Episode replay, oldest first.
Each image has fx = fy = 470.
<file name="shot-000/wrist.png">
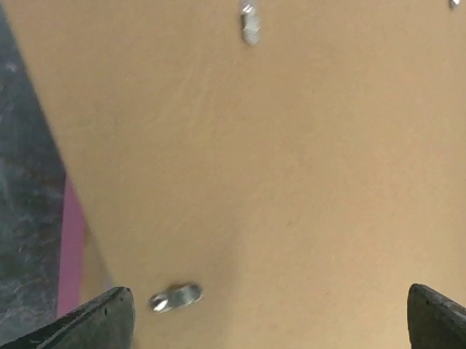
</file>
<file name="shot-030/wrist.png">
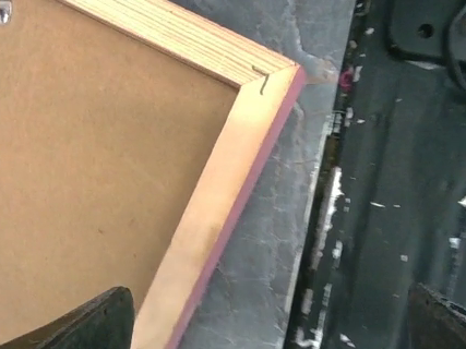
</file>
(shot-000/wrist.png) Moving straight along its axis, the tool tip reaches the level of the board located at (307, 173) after ten centimetres.
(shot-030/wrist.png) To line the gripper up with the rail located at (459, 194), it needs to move eight centimetres to the right.
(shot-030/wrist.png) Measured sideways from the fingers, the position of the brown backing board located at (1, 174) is thirteen centimetres to the left.
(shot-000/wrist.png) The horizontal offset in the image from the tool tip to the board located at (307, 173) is two centimetres to the right.
